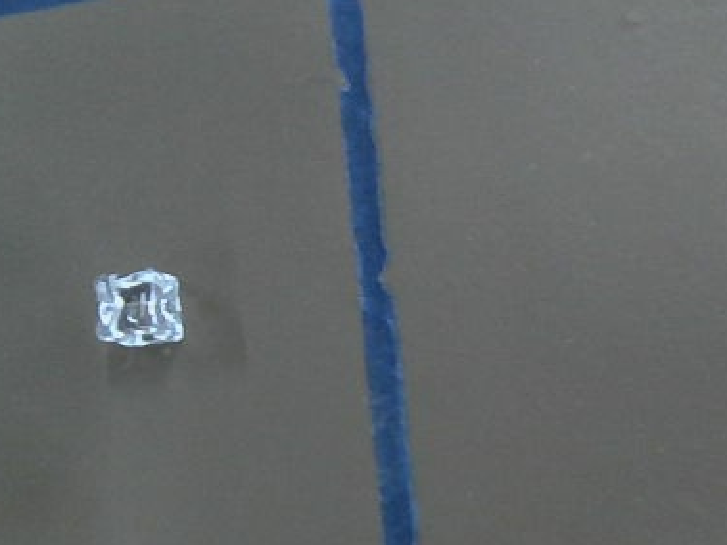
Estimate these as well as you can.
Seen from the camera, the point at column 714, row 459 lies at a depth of 228 mm.
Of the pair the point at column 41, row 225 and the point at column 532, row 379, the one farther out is the point at column 41, row 225.
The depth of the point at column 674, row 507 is 228 mm.
